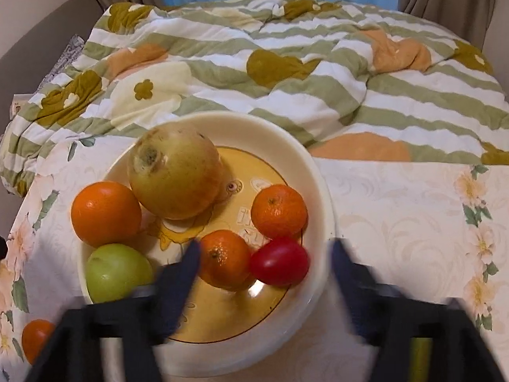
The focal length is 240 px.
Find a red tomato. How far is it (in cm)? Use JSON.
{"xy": [280, 262], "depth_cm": 13.2}
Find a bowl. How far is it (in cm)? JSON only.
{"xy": [304, 176], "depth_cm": 16.4}
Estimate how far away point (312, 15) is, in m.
0.706
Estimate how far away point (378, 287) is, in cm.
6.9
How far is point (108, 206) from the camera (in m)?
0.140
